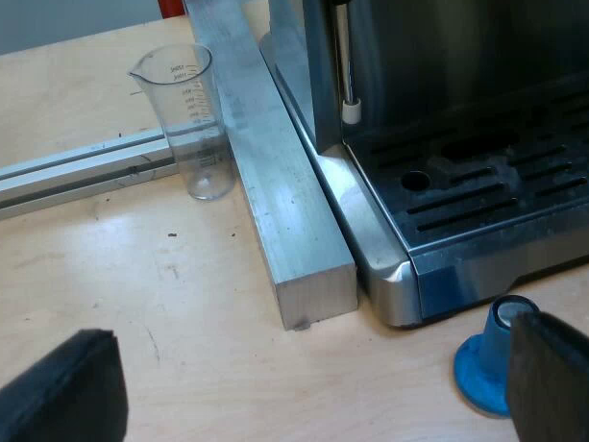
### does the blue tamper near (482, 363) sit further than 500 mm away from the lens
No

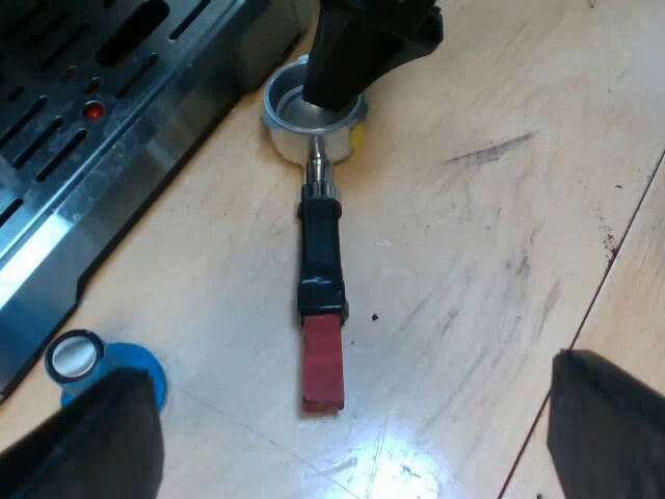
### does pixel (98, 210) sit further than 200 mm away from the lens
Yes

